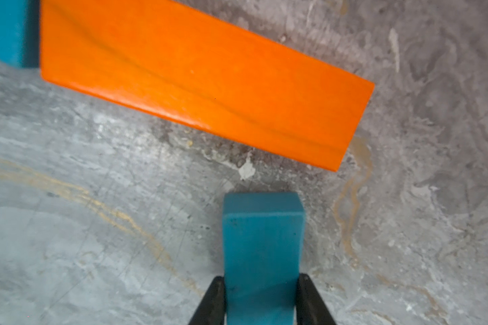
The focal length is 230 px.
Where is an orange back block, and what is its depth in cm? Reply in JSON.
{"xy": [196, 65], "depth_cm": 6.8}
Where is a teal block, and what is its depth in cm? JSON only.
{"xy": [263, 237], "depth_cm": 7.7}
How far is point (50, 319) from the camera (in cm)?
11.2
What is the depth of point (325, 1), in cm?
7.3
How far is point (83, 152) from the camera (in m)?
0.085
